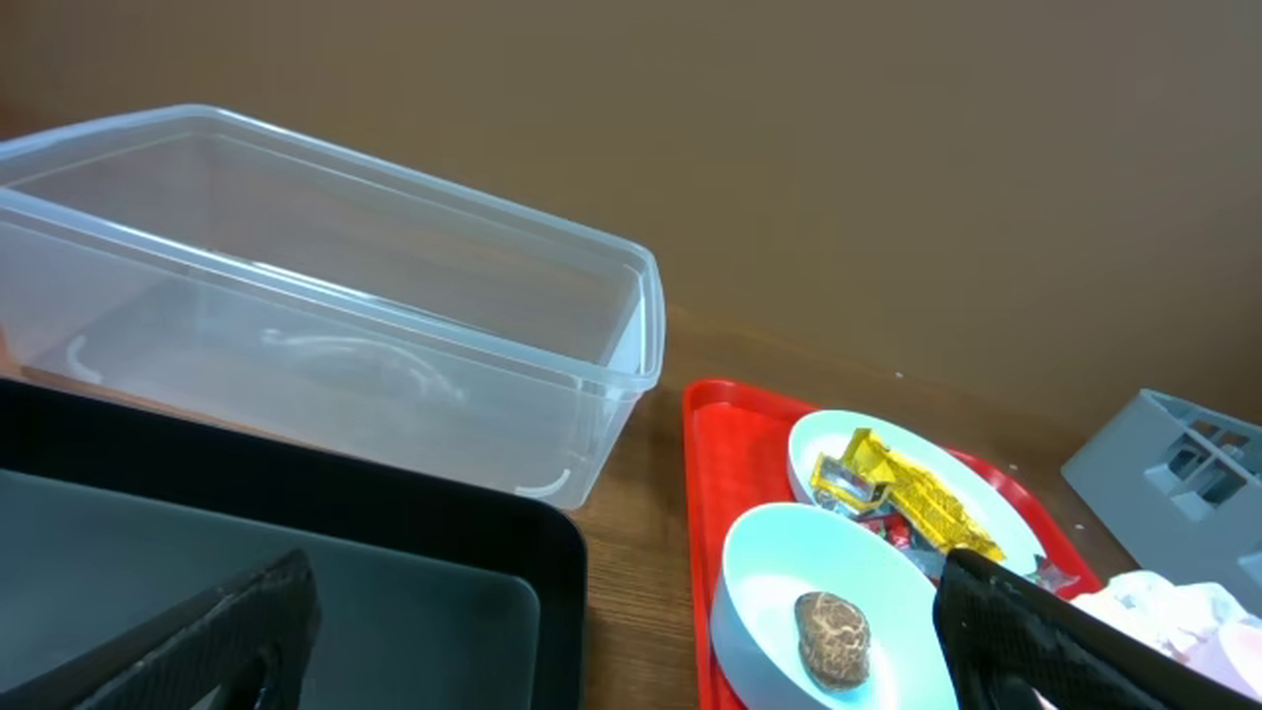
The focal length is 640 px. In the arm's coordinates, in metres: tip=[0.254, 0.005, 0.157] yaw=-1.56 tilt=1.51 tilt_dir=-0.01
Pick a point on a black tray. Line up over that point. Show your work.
Black tray: at (154, 501)
Going straight down, the gripper lands: below the picture
Error right in the picture: about -0.155 m
Error up in the picture: about 0.135 m
Picture right, in the arm's axes = (cos(yaw), sin(yaw)) = (cos(-1.56), sin(-1.56)) = (0.011, -1.000)
Picture up, in the arm's axes = (-sin(yaw), cos(yaw)) = (1.000, 0.011)
Move = error right * picture right + error up * picture up = -0.155 * (0.011, -1.000) + 0.135 * (1.000, 0.011) = (0.133, 0.156) m
New position = tip + move = (0.254, 0.005) + (0.133, 0.156) = (0.387, 0.161) m
Length of the move = sqrt(0.133^2 + 0.156^2) = 0.205 m
Lined up before moving (within 0.02 m)? 0.205 >= 0.02, so no
